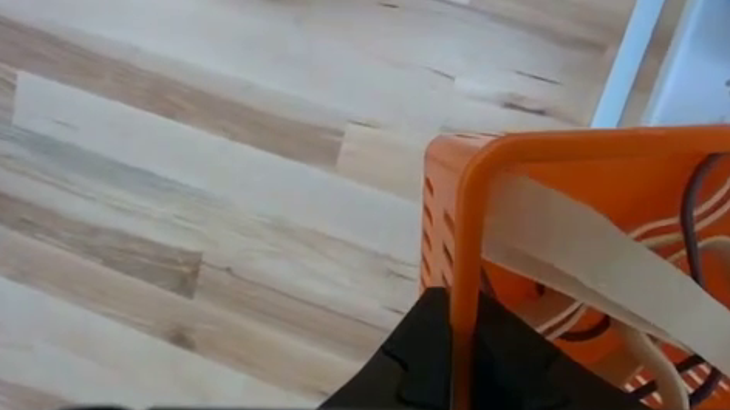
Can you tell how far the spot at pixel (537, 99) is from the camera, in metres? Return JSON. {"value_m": 0.319}
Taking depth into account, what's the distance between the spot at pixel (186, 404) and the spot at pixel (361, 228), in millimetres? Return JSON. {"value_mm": 216}
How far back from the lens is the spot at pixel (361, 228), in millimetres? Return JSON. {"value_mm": 362}
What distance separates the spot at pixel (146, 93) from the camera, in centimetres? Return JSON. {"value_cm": 39.2}
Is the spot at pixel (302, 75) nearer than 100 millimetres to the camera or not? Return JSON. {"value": false}
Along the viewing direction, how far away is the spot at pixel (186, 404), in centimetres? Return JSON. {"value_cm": 42.2}
